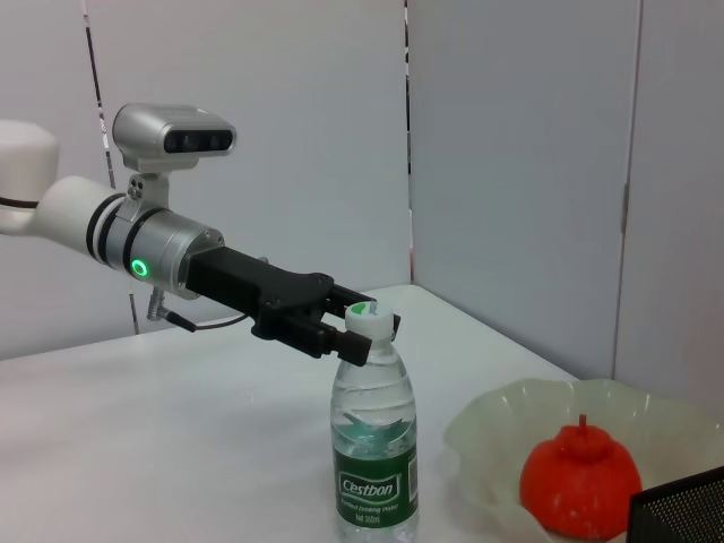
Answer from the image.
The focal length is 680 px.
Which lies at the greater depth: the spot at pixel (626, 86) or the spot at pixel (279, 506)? the spot at pixel (626, 86)
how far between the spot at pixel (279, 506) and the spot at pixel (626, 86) 47.1 cm
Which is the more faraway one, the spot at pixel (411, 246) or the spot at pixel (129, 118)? the spot at pixel (411, 246)
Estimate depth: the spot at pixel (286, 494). 55.5 cm
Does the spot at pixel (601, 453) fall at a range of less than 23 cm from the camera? no
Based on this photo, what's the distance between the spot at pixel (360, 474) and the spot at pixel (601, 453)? 17.3 cm
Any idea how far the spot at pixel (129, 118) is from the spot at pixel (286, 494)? 31.2 cm
